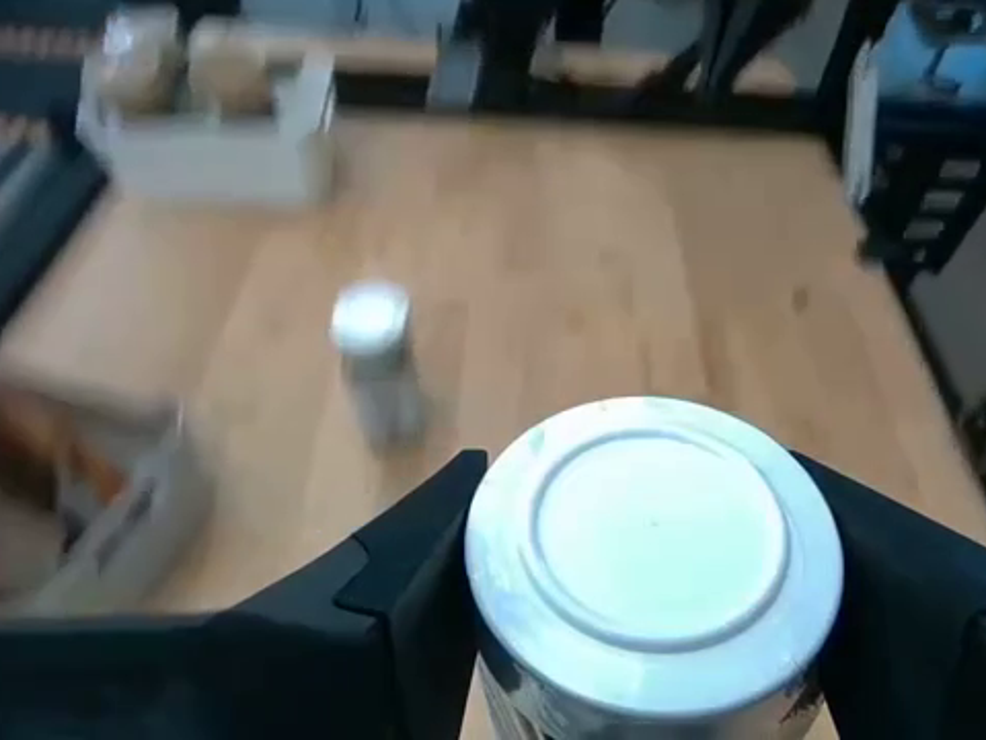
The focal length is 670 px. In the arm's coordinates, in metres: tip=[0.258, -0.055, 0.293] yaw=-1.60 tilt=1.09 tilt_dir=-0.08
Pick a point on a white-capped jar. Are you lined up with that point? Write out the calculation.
White-capped jar: at (627, 553)
Where the gripper would land if lowered straight down: (627, 493)
Gap right in the picture ≈ -0.005 m
Gap up in the picture ≈ -0.024 m
Picture right, in the arm's axes = (cos(yaw), sin(yaw)) = (cos(-1.60), sin(-1.60)) = (-0.029, -1.000)
Picture up, in the arm's axes = (-sin(yaw), cos(yaw)) = (1.000, -0.029)
Move = gap right × picture right + gap up × picture up = -0.005 × (-0.029, -1.000) + (-0.024) × (1.000, -0.029) = (-0.024, 0.006) m
New position = tip + move = (0.258, -0.055) + (-0.024, 0.006) = (0.234, -0.049) m
Distance to move = √((-0.024)² + 0.006²) = 0.025 m
Lined up (within 0.02 m)? 0.025 ≥ 0.02, so no
